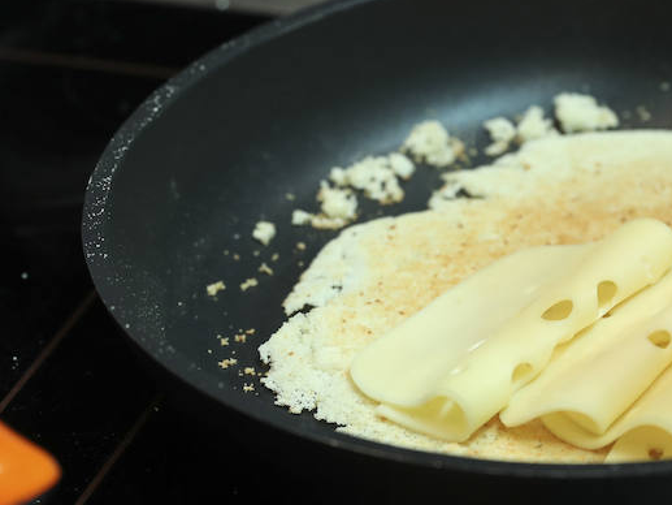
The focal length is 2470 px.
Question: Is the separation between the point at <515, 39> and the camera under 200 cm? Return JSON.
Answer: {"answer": true}

